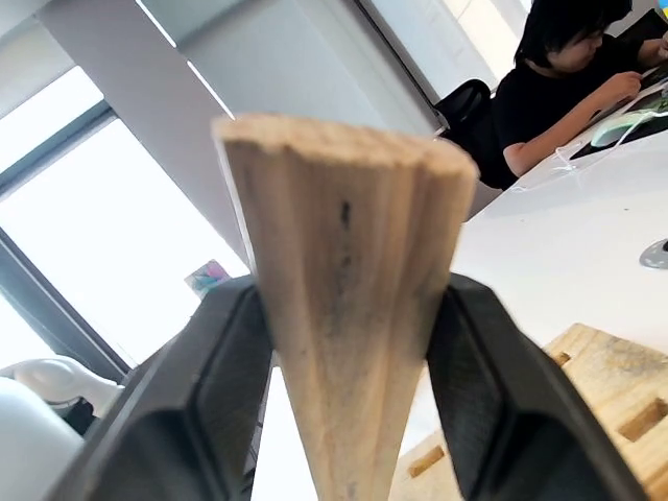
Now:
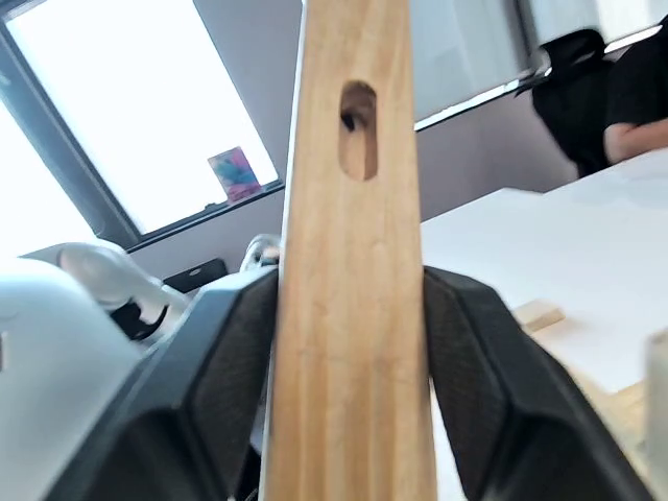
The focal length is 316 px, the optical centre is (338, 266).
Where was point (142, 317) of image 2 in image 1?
[94, 413]
